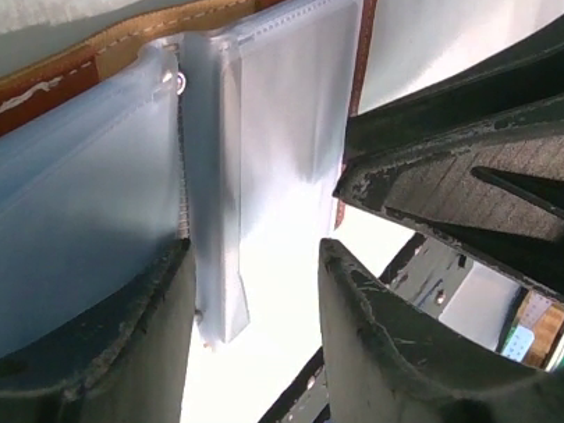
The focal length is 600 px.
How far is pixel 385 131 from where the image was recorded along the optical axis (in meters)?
0.181

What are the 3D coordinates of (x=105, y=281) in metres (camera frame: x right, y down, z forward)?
(-0.036, 0.014, 0.121)

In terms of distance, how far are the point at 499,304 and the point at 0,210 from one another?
2.328ft

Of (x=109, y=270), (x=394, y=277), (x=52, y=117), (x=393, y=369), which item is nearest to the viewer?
(x=393, y=369)

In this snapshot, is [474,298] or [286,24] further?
[474,298]

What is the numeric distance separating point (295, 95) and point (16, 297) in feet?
0.272

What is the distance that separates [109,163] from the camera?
10.9 cm

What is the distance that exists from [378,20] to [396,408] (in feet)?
0.504

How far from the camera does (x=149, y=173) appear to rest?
12.1cm

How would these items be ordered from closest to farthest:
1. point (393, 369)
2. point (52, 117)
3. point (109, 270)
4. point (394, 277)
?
point (393, 369), point (52, 117), point (109, 270), point (394, 277)

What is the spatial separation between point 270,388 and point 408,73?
0.139m

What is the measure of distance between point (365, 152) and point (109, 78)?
0.313 feet

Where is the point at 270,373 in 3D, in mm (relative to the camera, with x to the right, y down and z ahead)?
(-5, 65, 244)

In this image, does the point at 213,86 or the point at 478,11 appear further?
the point at 478,11

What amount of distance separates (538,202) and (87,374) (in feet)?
0.446

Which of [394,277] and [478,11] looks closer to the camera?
[478,11]

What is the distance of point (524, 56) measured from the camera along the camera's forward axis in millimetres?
176

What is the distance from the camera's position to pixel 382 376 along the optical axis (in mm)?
71

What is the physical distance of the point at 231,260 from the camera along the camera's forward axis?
0.158 meters

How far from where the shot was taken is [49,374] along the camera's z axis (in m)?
0.071

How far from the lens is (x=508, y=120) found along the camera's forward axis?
0.513 ft

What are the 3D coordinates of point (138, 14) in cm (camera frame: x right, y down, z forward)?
(-2.7, -3.8, 11.1)

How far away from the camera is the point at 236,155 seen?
0.139 meters
